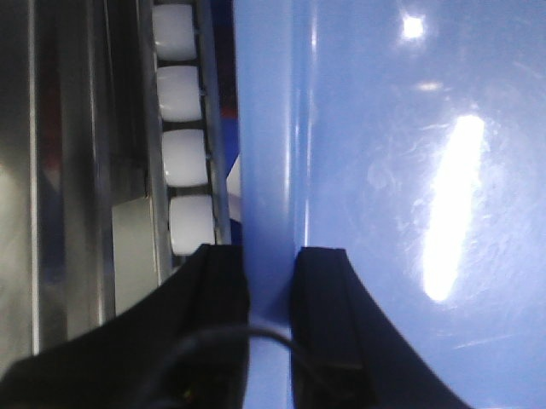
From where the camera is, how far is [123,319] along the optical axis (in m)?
0.07

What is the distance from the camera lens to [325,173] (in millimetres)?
186

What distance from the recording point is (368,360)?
0.07 m

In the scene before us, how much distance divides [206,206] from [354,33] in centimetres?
11.2

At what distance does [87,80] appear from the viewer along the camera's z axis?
21.9cm

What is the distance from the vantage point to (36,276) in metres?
0.20

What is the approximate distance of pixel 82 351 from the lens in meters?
0.06

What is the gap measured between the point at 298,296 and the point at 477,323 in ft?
0.48

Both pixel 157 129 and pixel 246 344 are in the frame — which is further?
pixel 157 129

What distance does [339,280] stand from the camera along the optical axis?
0.09 metres

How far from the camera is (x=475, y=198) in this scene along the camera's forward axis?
183 millimetres

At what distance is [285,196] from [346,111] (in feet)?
0.29

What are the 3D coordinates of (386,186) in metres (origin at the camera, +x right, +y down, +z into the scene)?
(0.054, 0.000, 0.183)

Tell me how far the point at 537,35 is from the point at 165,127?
17.3cm

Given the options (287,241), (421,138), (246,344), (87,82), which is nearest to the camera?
(246,344)

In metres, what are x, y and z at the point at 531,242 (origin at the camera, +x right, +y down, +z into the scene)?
(0.119, 0.025, 0.186)

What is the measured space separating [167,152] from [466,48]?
148 mm

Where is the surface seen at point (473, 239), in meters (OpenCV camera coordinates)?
(0.093, 0.024, 0.187)

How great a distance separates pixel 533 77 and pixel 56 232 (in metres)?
0.22

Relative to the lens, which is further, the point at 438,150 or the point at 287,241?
the point at 438,150

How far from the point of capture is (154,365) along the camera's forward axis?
0.198 ft

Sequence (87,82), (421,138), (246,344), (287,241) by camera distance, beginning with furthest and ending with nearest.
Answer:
(87,82) > (421,138) > (287,241) > (246,344)

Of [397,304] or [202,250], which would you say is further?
[397,304]
